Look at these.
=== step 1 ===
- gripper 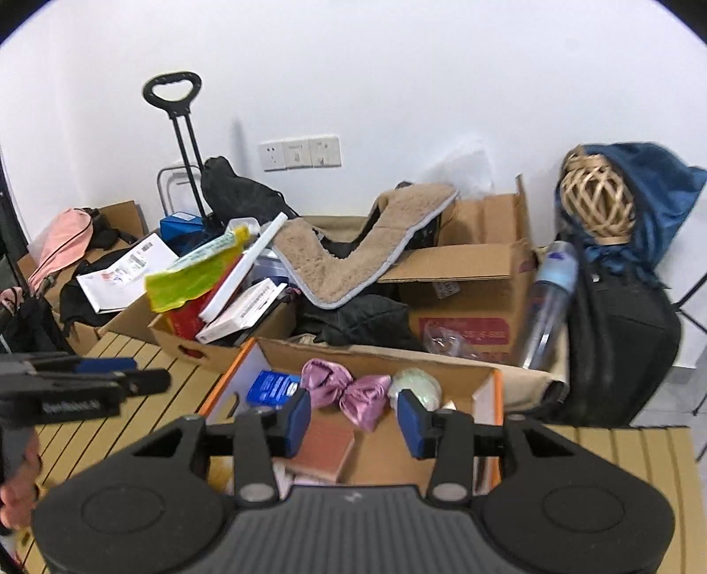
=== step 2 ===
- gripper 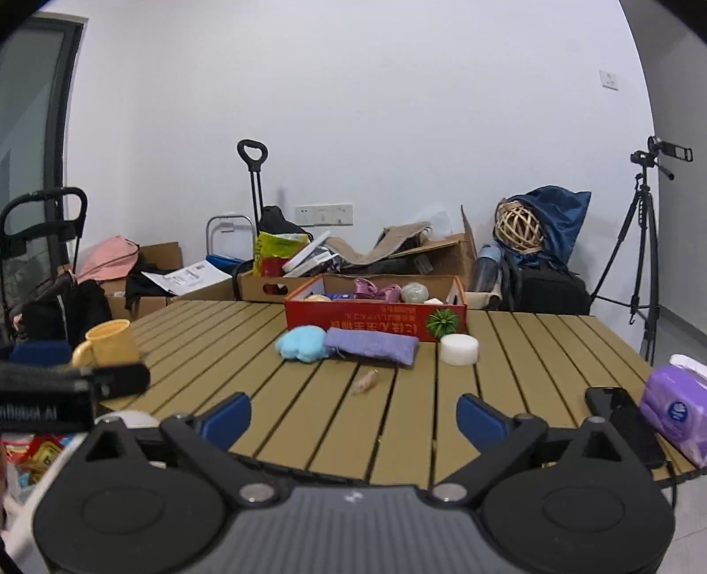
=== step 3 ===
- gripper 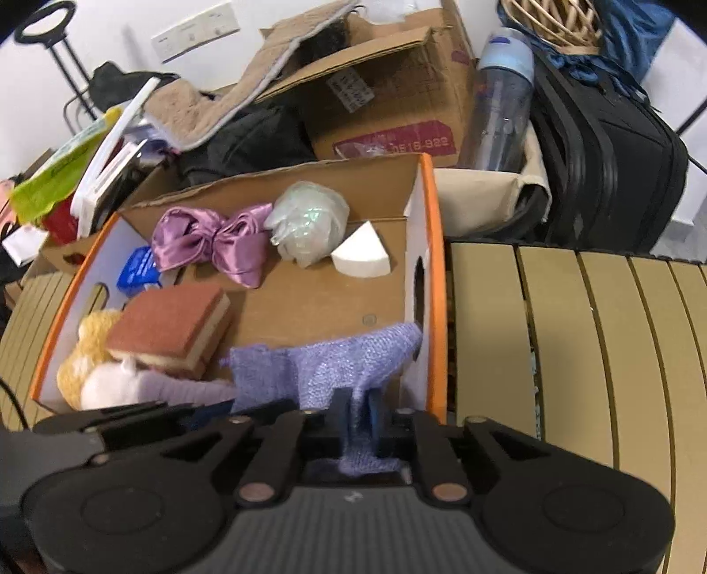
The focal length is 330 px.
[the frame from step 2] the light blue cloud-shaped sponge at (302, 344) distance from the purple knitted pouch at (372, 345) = 10.8 cm
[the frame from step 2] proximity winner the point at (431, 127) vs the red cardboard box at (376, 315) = The red cardboard box at (376, 315)
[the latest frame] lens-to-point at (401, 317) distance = 22.1 cm
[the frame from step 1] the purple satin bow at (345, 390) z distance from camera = 39.1 cm
